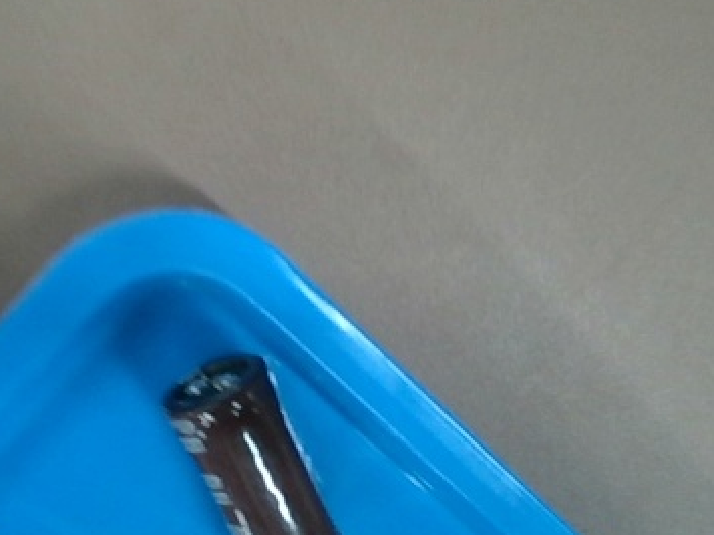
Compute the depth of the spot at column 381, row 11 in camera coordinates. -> 0.206 m.
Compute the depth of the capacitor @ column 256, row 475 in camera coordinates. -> 0.197 m.
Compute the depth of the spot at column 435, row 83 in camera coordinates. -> 0.213 m.
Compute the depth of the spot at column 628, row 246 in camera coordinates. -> 0.236 m.
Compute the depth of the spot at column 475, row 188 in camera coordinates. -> 0.223 m.
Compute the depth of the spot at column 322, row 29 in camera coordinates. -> 0.204 m.
